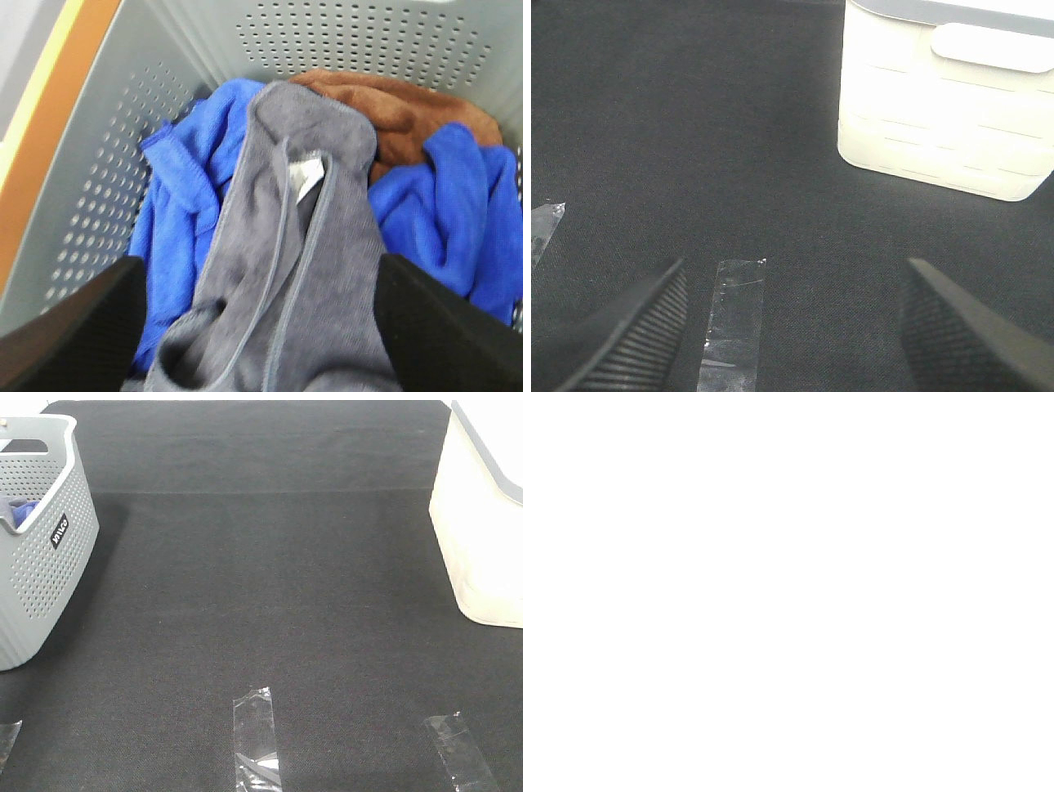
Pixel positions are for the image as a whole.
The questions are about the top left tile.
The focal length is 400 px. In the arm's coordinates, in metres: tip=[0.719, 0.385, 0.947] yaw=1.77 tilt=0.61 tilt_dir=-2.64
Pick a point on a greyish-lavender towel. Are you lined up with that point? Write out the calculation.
Greyish-lavender towel: at (294, 270)
Spot straight below the gripper: (293, 276)
Error right in the picture ≈ 0.000 m
Error up in the picture ≈ 0.004 m
Picture right, in the arm's axes = (cos(yaw), sin(yaw)) = (cos(1.77), sin(1.77)) = (-0.198, 0.980)
Picture up, in the arm's axes = (-sin(yaw), cos(yaw)) = (-0.980, -0.198)
Move = error right * picture right + error up * picture up = 0.000 * (-0.198, 0.980) + 0.004 * (-0.980, -0.198) = (-0.004, -0.001) m
Goal = tip + move = (0.719, 0.385) + (-0.004, -0.001) = (0.715, 0.384) m
Distance to move = sqrt((-0.004)^2 + (-0.001)^2) = 0.004 m
Lined up (within 0.02 m)? 0.004 < 0.02, so yes
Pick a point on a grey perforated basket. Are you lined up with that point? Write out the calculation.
Grey perforated basket: at (122, 155)
Spot straight below the gripper: (293, 276)
Error right in the picture ≈ -0.109 m
Error up in the picture ≈ 0.074 m
Picture right, in the arm's axes = (cos(yaw), sin(yaw)) = (cos(1.77), sin(1.77)) = (-0.198, 0.980)
Picture up, in the arm's axes = (-sin(yaw), cos(yaw)) = (-0.980, -0.198)
Move = error right * picture right + error up * picture up = -0.109 * (-0.198, 0.980) + 0.074 * (-0.980, -0.198) = (-0.051, -0.121) m
Goal = tip + move = (0.719, 0.385) + (-0.051, -0.121) = (0.668, 0.264) m
Distance to move = sqrt((-0.051)^2 + (-0.121)^2) = 0.131 m
Lined up (within 0.02 m)? 0.131 >= 0.02, so no
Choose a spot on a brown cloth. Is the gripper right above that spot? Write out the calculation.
Brown cloth: at (392, 114)
Spot straight below the gripper: (293, 276)
Error right in the picture ≈ 0.067 m
Error up in the picture ≈ 0.118 m
Picture right, in the arm's axes = (cos(yaw), sin(yaw)) = (cos(1.77), sin(1.77)) = (-0.198, 0.980)
Picture up, in the arm's axes = (-sin(yaw), cos(yaw)) = (-0.980, -0.198)
Move = error right * picture right + error up * picture up = 0.067 * (-0.198, 0.980) + 0.118 * (-0.980, -0.198) = (-0.129, 0.042) m
Goal = tip + move = (0.719, 0.385) + (-0.129, 0.042) = (0.590, 0.427) m
Distance to move = sqrt((-0.129)^2 + 0.042^2) = 0.136 m
Lined up (within 0.02 m)? 0.136 >= 0.02, so no
